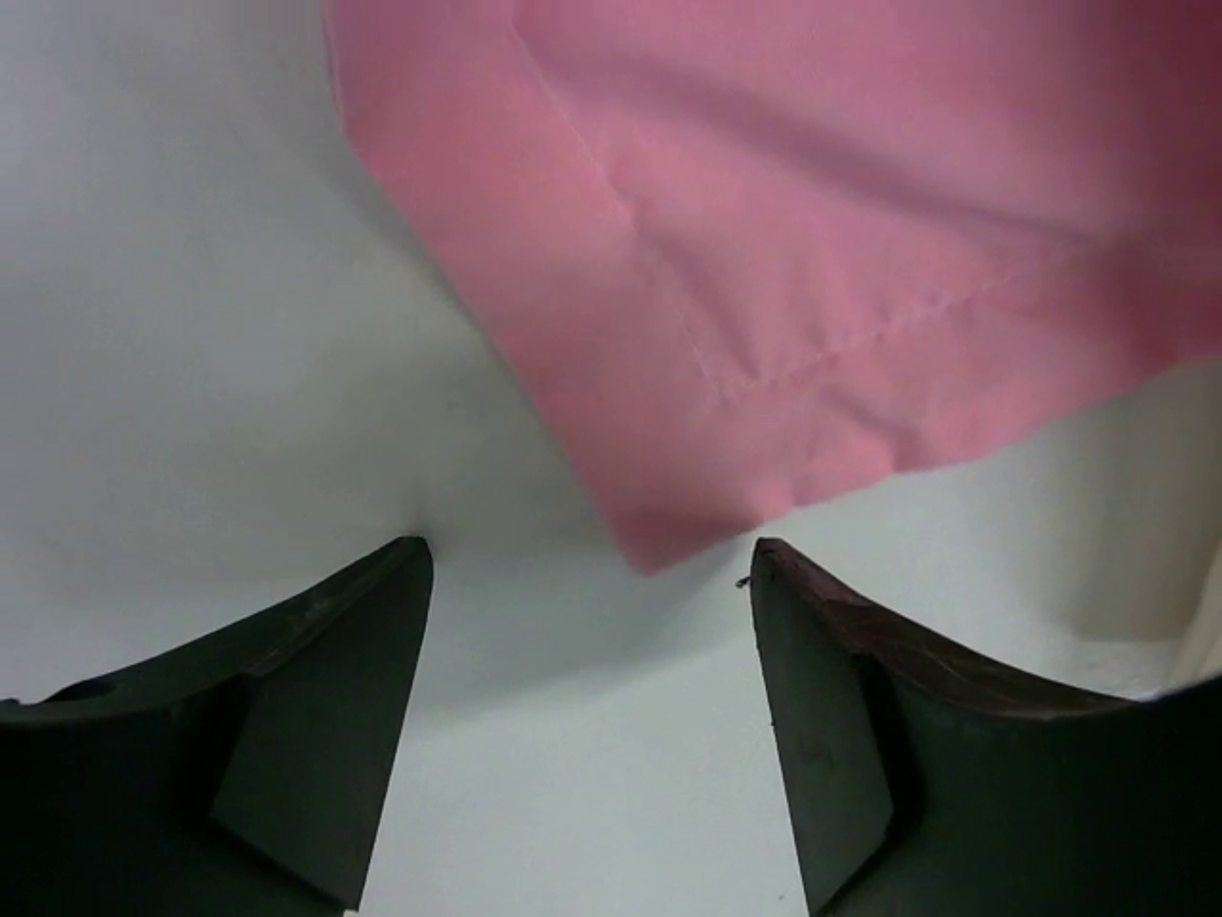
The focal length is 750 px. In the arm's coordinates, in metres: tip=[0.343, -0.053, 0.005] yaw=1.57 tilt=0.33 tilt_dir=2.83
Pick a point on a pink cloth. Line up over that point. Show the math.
Pink cloth: pixel (791, 253)
Spot straight below the gripper: (585, 537)
Offset right in the image ≈ 0.037 m
Offset up in the image ≈ 0.058 m
Image right, in the arm's axes = (cos(yaw), sin(yaw)) = (cos(1.57), sin(1.57)) = (0.001, 1.000)
Image up, in the arm's axes = (-sin(yaw), cos(yaw)) = (-1.000, 0.001)
Move = offset right * image right + offset up * image up = 0.037 * (0.001, 1.000) + 0.058 * (-1.000, 0.001) = (-0.058, 0.037) m
Target = tip + move = (0.343, -0.053) + (-0.058, 0.037) = (0.285, -0.016) m
Distance to move = sqrt((-0.058)^2 + 0.037^2) = 0.069 m
Lined up to begin with (within 0.02 m)? 0.069 >= 0.02, so no
